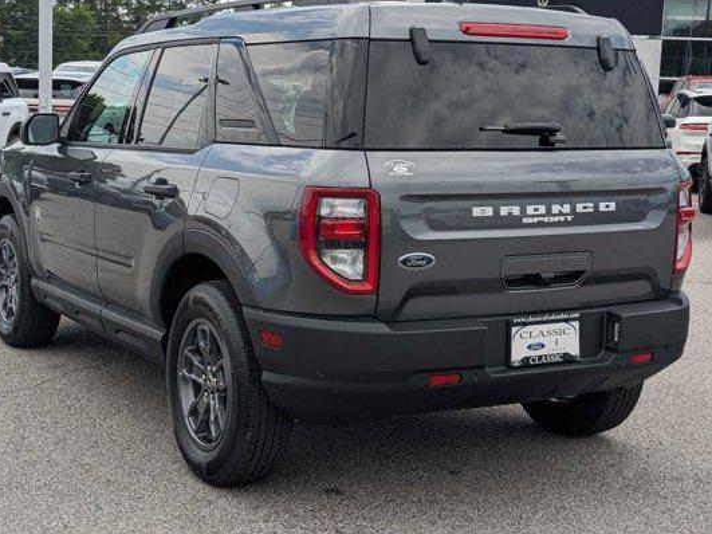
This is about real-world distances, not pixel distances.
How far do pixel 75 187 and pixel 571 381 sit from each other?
2812 mm

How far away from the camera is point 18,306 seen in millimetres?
6889

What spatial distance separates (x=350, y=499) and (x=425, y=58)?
1.75 m

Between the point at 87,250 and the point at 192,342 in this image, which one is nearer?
the point at 192,342

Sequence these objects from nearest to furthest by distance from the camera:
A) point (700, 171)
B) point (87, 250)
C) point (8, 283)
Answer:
1. point (87, 250)
2. point (8, 283)
3. point (700, 171)

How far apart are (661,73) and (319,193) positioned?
26868mm

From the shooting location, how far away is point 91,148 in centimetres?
580

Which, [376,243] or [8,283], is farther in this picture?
[8,283]

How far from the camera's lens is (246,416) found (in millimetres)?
4363

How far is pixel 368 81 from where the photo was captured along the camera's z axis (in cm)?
413

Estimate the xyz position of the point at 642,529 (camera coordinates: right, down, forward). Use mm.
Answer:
(1066, 974, 4277)

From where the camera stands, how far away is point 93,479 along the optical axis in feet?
15.4

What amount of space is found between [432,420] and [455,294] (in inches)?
66.3

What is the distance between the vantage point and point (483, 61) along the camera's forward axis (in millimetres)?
4364

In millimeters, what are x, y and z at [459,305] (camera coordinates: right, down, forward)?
(373, 138, 4137)

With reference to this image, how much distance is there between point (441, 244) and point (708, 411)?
2567 mm

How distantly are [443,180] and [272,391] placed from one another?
0.99 m

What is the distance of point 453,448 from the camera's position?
5234mm

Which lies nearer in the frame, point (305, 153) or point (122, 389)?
point (305, 153)

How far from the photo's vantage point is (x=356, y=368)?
4035 mm

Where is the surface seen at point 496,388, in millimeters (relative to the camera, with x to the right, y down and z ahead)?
(520, 448, 4236)

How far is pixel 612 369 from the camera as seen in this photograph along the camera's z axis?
4458 millimetres

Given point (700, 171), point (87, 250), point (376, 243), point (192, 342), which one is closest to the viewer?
point (376, 243)
